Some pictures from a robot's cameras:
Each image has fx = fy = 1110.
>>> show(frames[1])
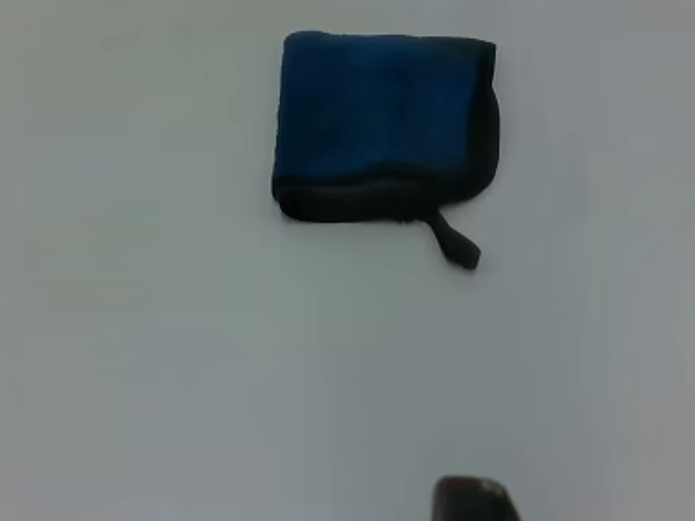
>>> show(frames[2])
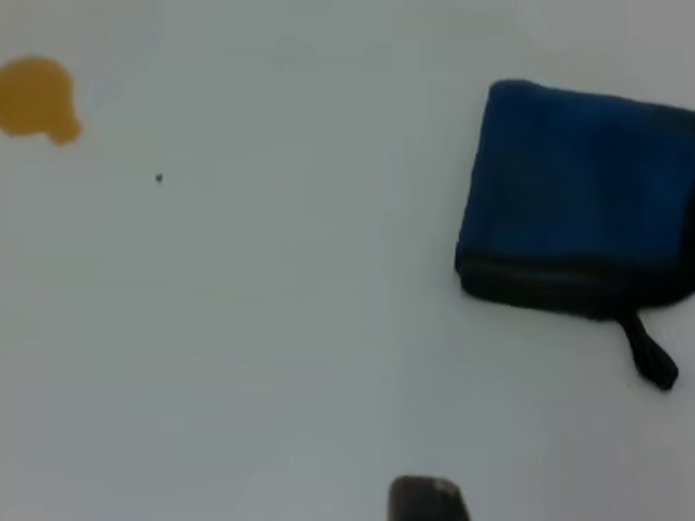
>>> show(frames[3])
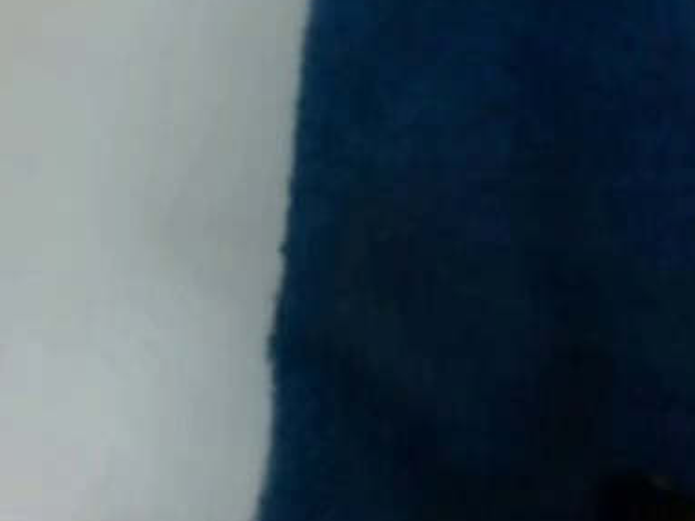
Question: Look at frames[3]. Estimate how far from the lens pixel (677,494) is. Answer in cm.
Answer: Roughly 11.8cm from the viewpoint.

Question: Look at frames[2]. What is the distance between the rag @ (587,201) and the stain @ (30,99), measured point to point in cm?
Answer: Just about 29.2cm.

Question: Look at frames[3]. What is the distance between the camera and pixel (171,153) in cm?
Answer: Roughly 12.8cm.

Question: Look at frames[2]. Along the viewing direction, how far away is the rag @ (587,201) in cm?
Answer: I'd estimate 52.9cm.

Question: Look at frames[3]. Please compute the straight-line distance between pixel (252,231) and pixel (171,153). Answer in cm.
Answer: I get 1.3cm.

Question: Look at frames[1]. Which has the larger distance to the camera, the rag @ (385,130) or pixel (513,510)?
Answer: The rag @ (385,130) is the farther one.

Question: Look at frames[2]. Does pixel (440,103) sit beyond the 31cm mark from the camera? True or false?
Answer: true

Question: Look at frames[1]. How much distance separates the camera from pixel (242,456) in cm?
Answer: The camera is 49.9cm from pixel (242,456).

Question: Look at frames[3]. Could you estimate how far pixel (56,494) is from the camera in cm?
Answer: The camera is 12.7cm from pixel (56,494).

